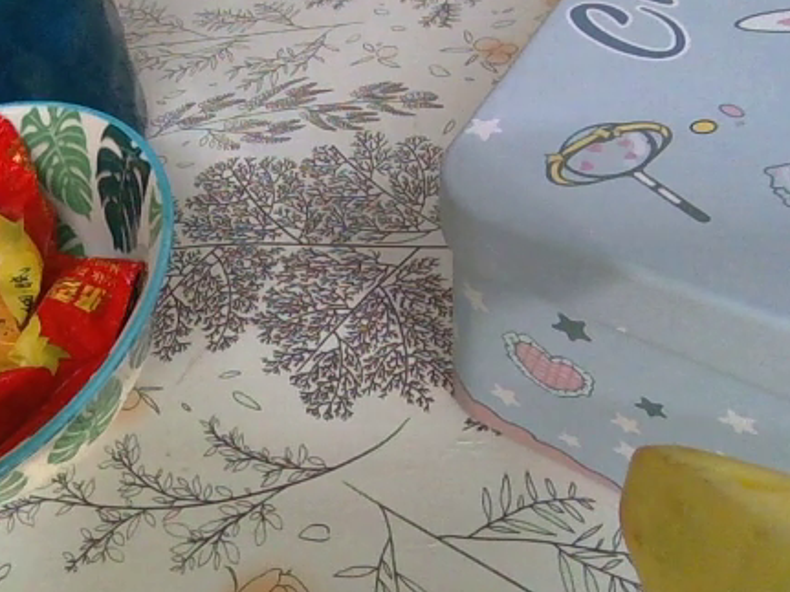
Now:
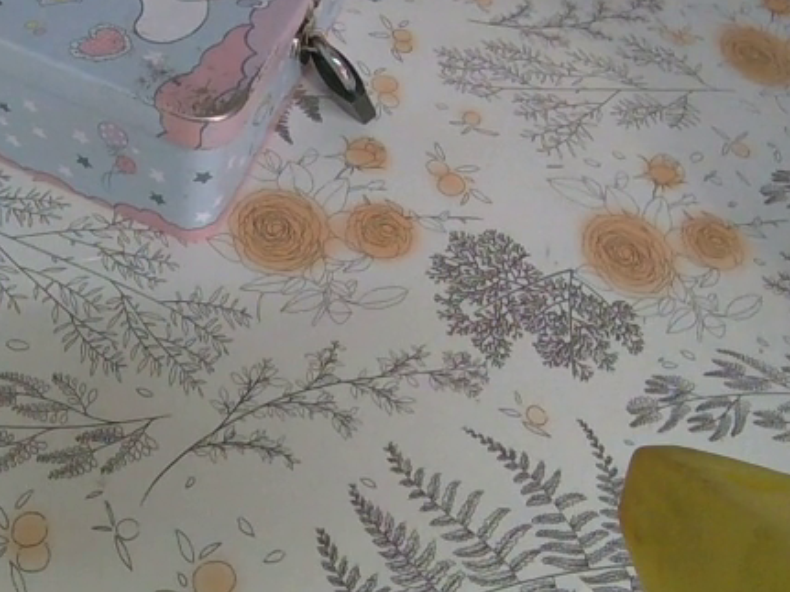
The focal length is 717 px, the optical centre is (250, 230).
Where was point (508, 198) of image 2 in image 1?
out of view
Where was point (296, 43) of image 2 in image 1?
out of view
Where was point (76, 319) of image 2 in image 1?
out of view
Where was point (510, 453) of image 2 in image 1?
out of view
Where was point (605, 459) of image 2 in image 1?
out of view
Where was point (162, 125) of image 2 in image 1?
out of view
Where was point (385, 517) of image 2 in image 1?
out of view
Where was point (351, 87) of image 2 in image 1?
out of view
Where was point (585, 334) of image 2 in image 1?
out of view
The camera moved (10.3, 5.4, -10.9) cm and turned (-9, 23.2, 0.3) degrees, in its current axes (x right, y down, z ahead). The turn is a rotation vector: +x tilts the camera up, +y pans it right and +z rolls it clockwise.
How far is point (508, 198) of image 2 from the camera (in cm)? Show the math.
Same point in image 1: out of view, so can't triangulate
Depth by eye ≈ 30.6 cm
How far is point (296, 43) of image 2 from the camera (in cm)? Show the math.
Same point in image 1: out of view, so can't triangulate
Depth by eye ≈ 27.3 cm
